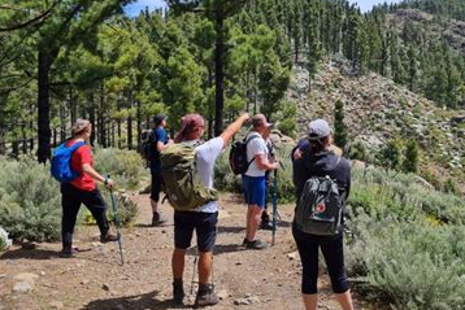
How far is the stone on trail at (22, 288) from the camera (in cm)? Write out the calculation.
Opposite edges: (12, 287), (32, 287)
Real size ≈ 22.1 cm
Size in the image = 32 - 12 = 20 px
Focal length ≈ 460 px
Distance from the camera = focal length * real size / size in the image = 460 * 22.1 / 20 = 508.3 cm
